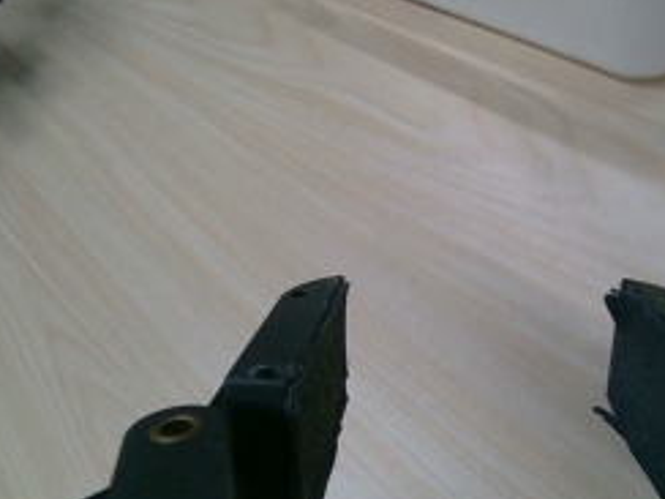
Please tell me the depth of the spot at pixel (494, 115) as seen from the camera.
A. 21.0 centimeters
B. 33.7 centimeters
A
